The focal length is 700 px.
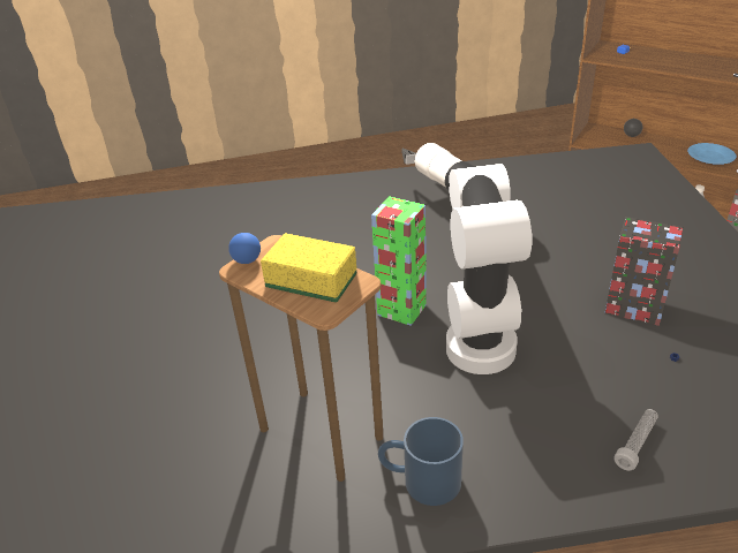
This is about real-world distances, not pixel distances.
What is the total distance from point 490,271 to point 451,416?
232 millimetres

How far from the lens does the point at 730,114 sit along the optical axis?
93.59 inches

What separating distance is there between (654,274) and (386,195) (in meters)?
0.650

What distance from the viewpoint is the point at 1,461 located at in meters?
1.050

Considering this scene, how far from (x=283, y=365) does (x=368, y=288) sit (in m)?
0.380

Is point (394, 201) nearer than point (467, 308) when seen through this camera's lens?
No

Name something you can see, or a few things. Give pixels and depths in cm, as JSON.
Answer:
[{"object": "box", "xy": [400, 259], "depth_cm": 115.7}, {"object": "bolt", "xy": [635, 441], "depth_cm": 97.7}, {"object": "mug", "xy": [429, 447], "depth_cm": 98.6}, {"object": "ball", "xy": [245, 248], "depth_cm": 87.5}]

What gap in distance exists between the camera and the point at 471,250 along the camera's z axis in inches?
38.45

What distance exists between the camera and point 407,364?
116.0 cm

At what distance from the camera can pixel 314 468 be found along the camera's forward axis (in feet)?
3.298

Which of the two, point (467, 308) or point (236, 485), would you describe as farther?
point (467, 308)

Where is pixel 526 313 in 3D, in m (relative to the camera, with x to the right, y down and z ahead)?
(0.281, 0.067, 1.244)

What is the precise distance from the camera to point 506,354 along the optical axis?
111.9cm

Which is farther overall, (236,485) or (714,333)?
(714,333)

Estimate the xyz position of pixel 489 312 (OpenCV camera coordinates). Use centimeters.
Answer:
(18.5, 5.6, 107.2)

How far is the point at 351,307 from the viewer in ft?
2.698

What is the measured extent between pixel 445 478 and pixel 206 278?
678mm

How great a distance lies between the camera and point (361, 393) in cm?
111.5
